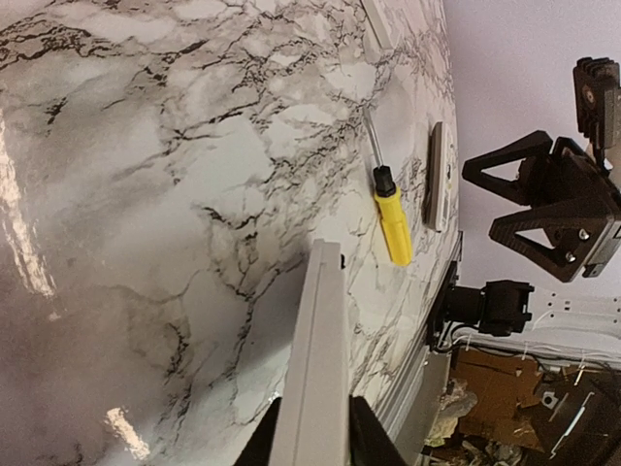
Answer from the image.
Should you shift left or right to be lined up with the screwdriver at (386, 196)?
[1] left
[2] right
[2] right
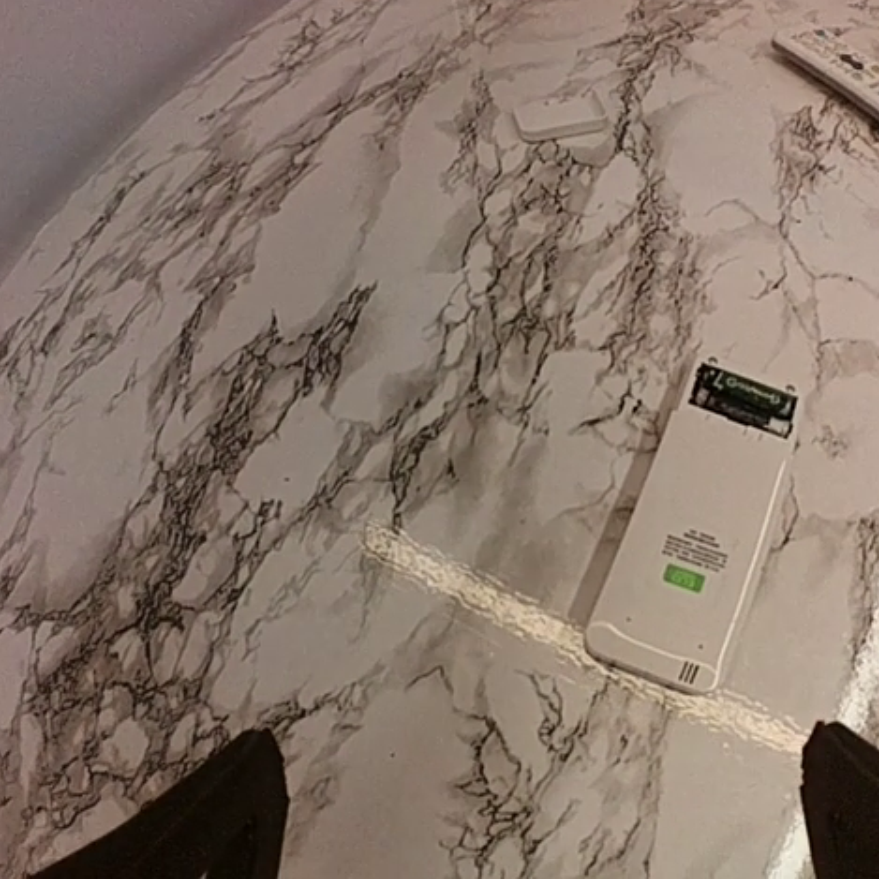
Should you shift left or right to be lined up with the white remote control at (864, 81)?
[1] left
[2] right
[2] right
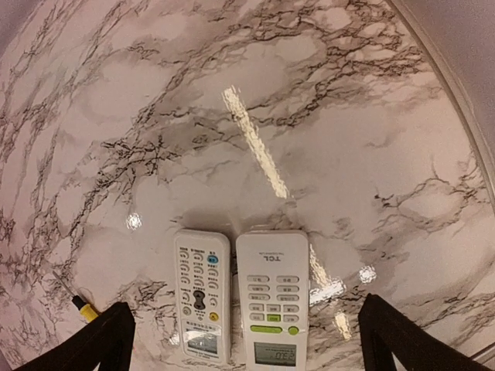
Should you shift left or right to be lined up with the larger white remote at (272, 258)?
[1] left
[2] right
[2] right
